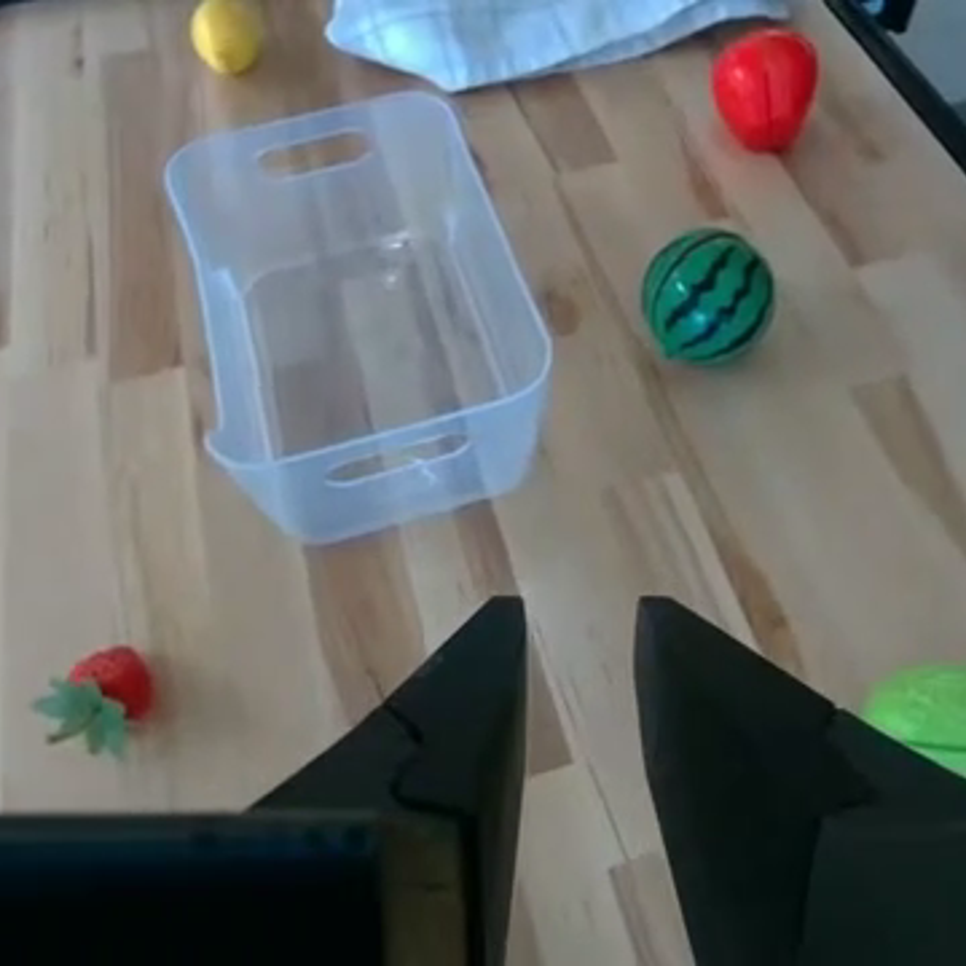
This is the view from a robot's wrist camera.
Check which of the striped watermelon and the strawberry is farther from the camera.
The striped watermelon, it's more distant.
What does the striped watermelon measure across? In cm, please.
Approximately 5.9 cm.
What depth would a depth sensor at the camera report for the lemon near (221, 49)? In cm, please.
Approximately 55.1 cm.
